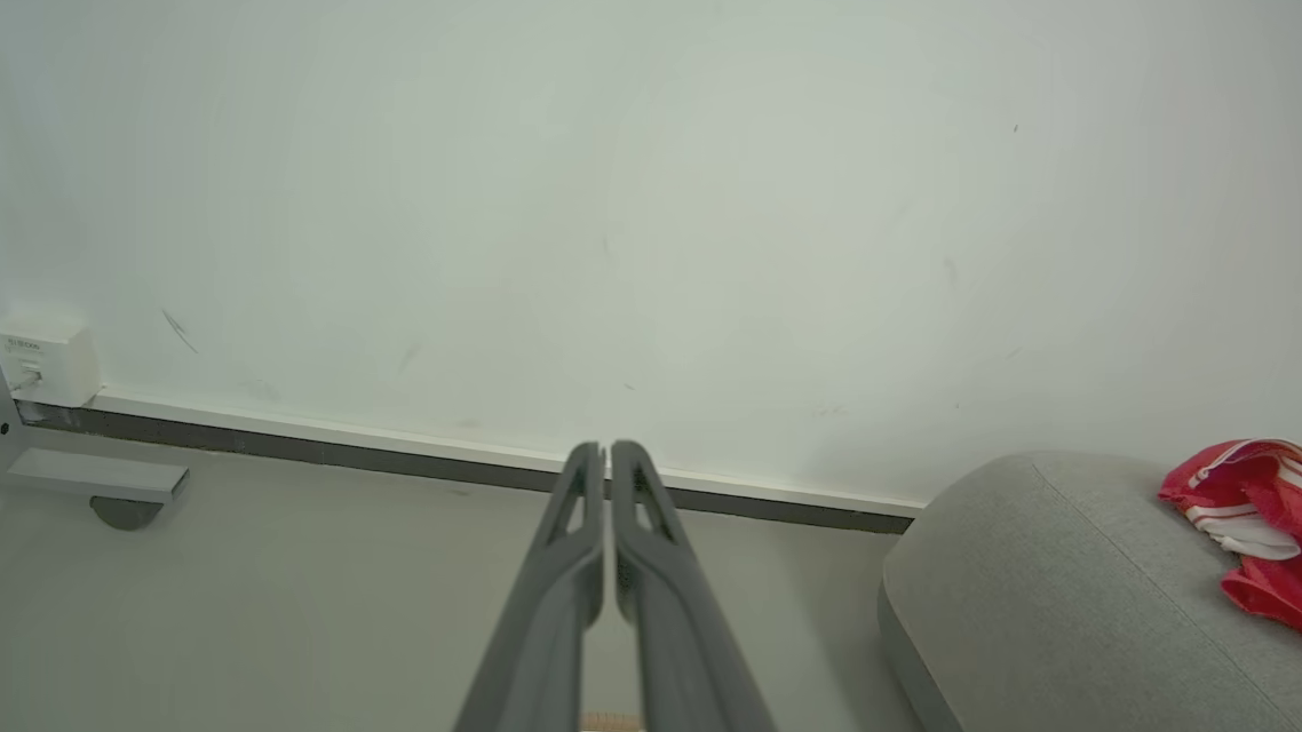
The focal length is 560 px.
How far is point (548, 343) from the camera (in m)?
0.691
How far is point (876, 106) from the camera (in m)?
0.565
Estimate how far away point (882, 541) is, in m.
0.916
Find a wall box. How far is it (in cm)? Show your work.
Position in the image: (42, 361)
Edges: (44, 317), (44, 403)
Size in the image = 403 - 317 = 86 px
Real size ≈ 10.0 cm
Distance = focal length * real size / size in the image = 560 * 10.0 / 86 = 65.1 cm
